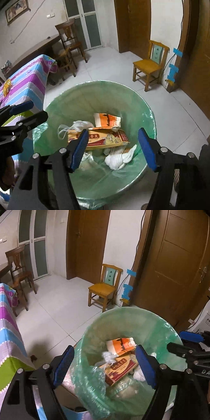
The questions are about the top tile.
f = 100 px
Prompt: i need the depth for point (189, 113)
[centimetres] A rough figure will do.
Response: 78

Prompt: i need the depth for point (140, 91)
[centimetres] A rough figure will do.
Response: 107

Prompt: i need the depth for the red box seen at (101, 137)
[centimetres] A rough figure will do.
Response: 23

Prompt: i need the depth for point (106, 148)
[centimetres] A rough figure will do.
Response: 24

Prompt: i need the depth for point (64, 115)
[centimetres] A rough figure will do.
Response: 22

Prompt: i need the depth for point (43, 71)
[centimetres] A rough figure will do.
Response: 44

